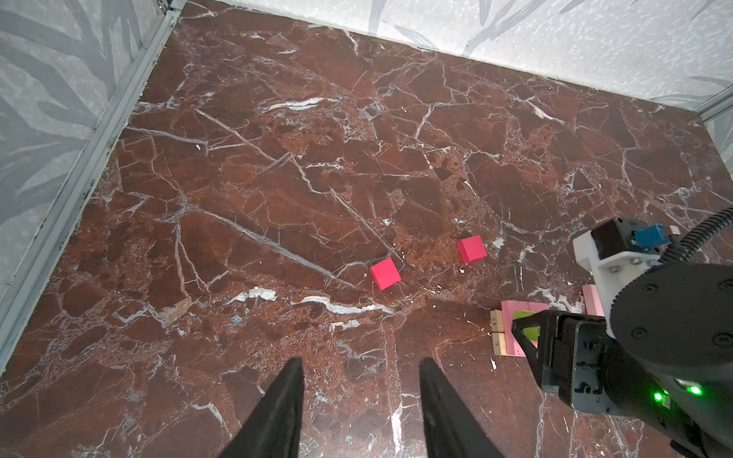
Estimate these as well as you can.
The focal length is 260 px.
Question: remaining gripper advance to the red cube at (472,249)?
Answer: around 24.6 cm

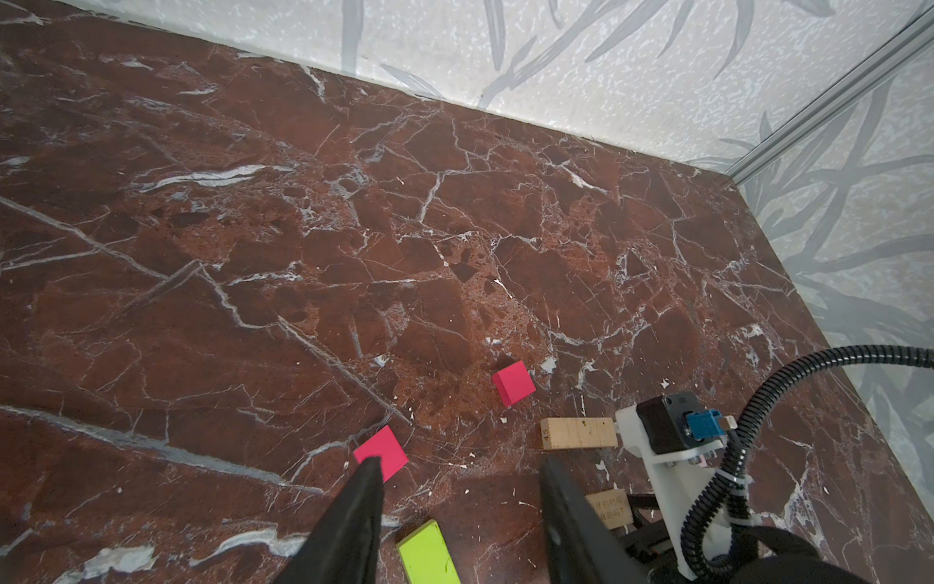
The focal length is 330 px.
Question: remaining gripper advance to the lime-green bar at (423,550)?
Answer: around 6.8 cm

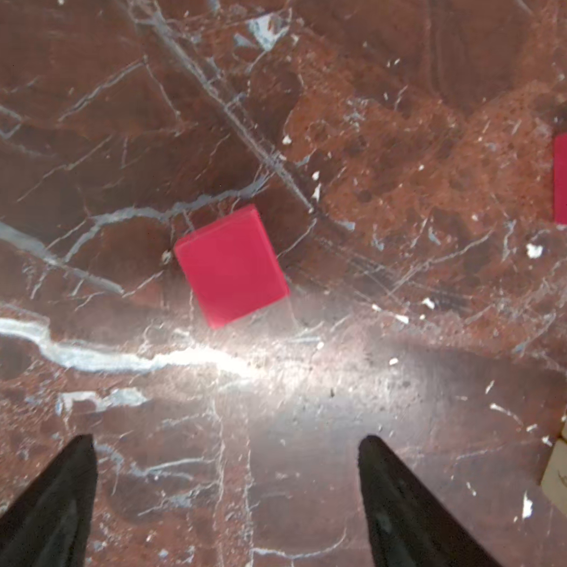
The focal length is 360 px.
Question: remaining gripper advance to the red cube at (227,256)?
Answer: around 4.6 cm

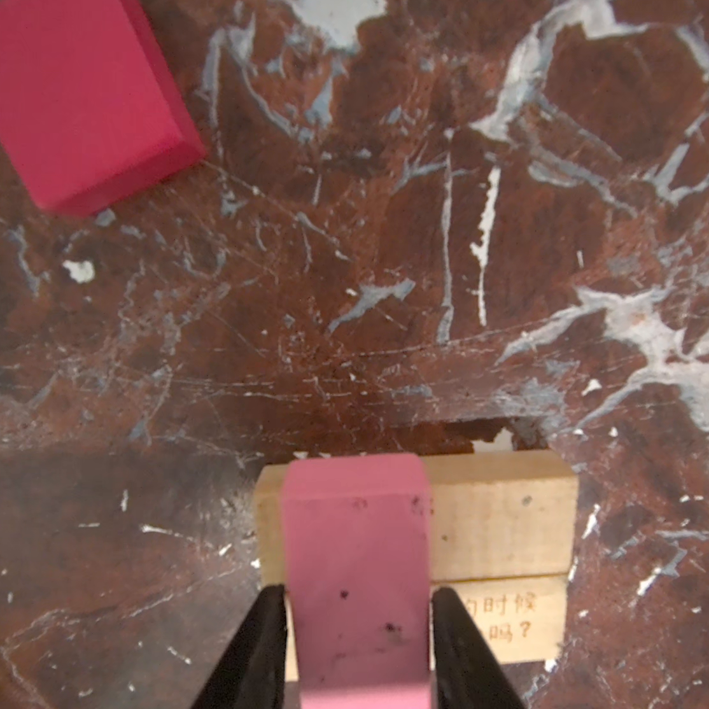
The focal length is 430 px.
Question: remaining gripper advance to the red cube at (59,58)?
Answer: around 2.8 cm

